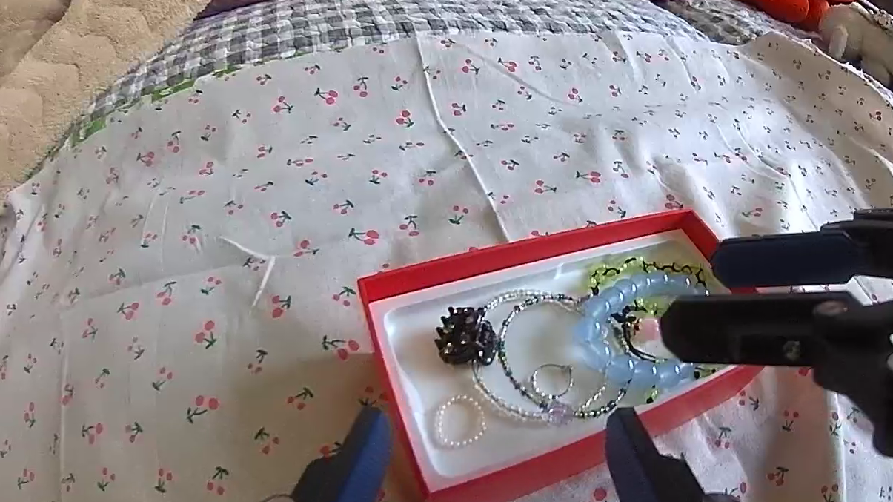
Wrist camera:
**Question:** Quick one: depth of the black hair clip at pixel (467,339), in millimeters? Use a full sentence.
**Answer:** The camera is separated from the black hair clip at pixel (467,339) by 174 mm.

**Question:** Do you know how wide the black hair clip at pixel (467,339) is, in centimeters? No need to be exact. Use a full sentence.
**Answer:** The black hair clip at pixel (467,339) has a width of 2 cm.

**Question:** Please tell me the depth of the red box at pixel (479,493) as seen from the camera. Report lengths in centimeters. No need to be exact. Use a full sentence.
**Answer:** Looking through the camera, the red box at pixel (479,493) is about 15 cm away.

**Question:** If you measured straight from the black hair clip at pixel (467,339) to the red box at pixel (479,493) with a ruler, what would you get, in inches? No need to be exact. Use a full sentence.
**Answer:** A string stretched from the black hair clip at pixel (467,339) to the red box at pixel (479,493) would measure 2 in.

